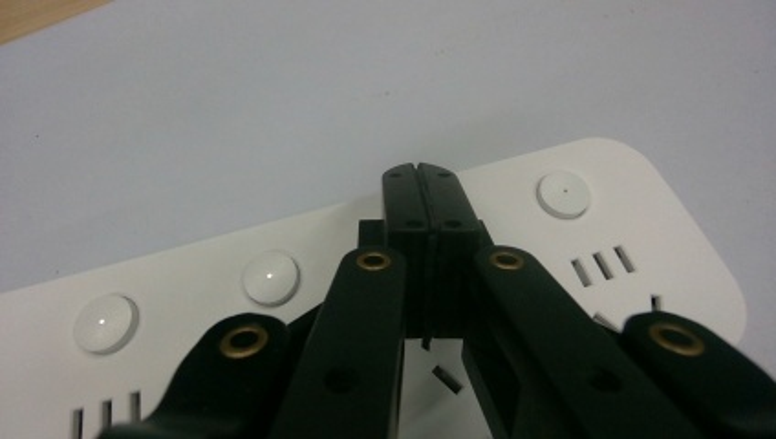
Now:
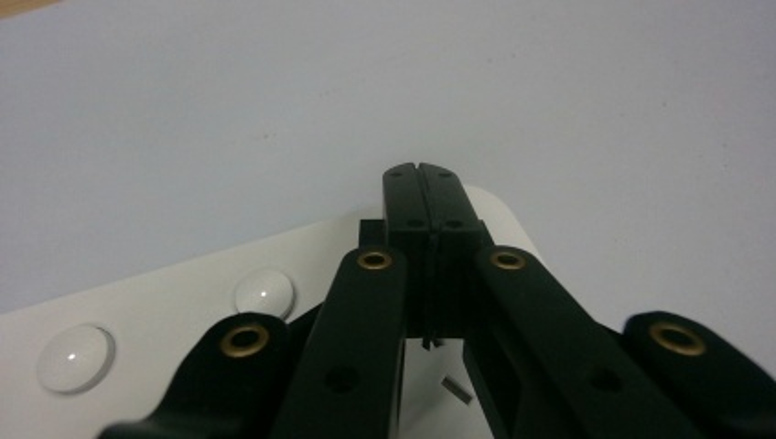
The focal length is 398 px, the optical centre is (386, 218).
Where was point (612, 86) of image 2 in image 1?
[741, 43]
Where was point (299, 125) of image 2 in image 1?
[414, 84]
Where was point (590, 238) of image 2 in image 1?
[715, 200]
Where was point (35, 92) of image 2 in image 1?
[177, 55]
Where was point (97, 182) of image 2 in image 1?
[238, 135]
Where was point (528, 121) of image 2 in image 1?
[645, 81]
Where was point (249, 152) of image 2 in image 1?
[370, 110]
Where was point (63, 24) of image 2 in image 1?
out of view
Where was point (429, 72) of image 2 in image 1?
[539, 31]
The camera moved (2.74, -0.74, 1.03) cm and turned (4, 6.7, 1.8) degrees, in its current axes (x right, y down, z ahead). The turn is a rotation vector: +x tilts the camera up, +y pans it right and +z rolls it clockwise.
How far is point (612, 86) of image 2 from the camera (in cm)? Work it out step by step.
In image 1: (741, 43)
Lens distortion: small
Without the rotation = (741, 43) rotated by (-4, -6.7, -1.8) degrees = (653, 80)
Parallax in x = 653 − 612 = 41 px
Pixels from centre = 653 − 386 = 267 px
Depth = (focal length × move right − pixels from centre × move ahead) ÷ parallax = (398 × 2.74 − 267 × 1.03) ÷ 41 = (1090.52 − 275.01) ÷ 41 = 815.51 ÷ 41 = 19.9 cm
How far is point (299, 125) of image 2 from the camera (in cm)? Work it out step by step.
In image 1: (414, 84)
Lens distortion: small
Without the rotation = (414, 84) rotated by (-4, -6.7, -1.8) degrees = (364, 114)
Parallax in x = 364 − 299 = 65 px
Pixels from centre = 364 − 386 = -22 px
Depth = (focal length × move right − pixels from centre × move ahead) ÷ parallax = (398 × 2.74 − (-22) × 1.03) ÷ 65 = (1090.52 − (-22.66)) ÷ 65 = 1113.18 ÷ 65 = 17.1 cm
